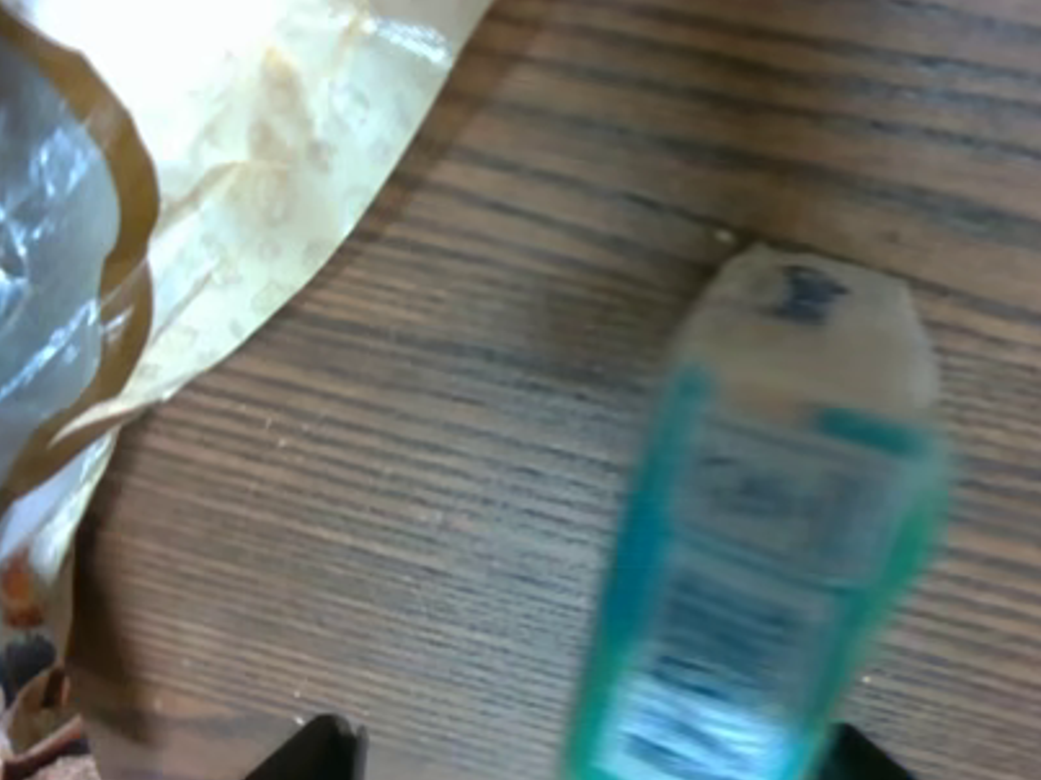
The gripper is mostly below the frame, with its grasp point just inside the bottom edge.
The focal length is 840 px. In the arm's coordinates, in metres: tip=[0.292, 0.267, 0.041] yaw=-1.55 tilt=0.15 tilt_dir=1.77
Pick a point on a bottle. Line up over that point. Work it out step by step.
Bottle: at (786, 499)
Where the gripper would land: (608, 763)
Offset right in the picture ≈ 0.017 m
Offset up in the picture ≈ 0.039 m
Picture right, in the arm's axes = (cos(yaw), sin(yaw)) = (cos(-1.55), sin(-1.55)) = (0.021, -1.000)
Picture up, in the arm's axes = (-sin(yaw), cos(yaw)) = (1.000, 0.021)
Move = offset right × picture right + offset up × picture up = 0.017 × (0.021, -1.000) + 0.039 × (1.000, 0.021) = (0.039, -0.016) m
Goal = tip + move = (0.292, 0.267) + (0.039, -0.016) = (0.331, 0.251) m
Length of the move = √(0.039² + (-0.016)²) = 0.042 m
Lined up before the move (within 0.02 m)? 0.042 ≥ 0.02, so no
